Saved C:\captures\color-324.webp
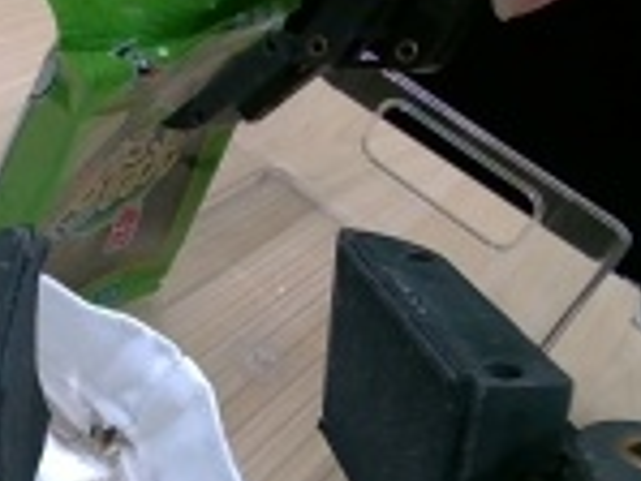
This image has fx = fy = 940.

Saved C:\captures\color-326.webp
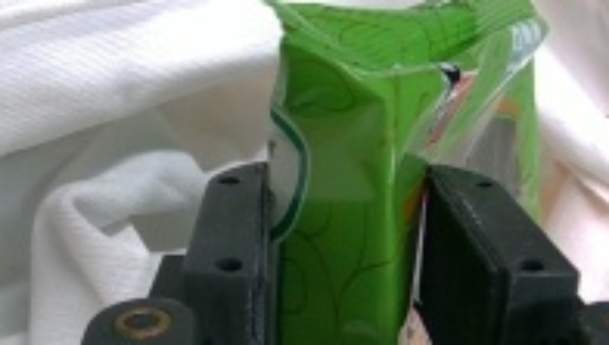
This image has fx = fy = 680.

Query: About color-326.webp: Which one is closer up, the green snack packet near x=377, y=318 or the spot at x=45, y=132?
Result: the green snack packet near x=377, y=318
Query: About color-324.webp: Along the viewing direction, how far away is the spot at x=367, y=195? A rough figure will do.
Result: roughly 512 millimetres
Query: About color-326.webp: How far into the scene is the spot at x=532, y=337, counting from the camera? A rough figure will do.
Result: roughly 79 millimetres
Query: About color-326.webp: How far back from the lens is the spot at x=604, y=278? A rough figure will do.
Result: roughly 190 millimetres
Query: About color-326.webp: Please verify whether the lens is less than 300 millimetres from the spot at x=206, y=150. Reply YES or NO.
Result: YES
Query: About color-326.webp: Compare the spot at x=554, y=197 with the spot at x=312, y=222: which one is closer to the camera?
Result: the spot at x=312, y=222
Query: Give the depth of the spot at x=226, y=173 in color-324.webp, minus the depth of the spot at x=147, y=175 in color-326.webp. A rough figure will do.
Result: 311 millimetres
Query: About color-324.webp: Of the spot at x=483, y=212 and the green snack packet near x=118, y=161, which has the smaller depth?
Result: the green snack packet near x=118, y=161
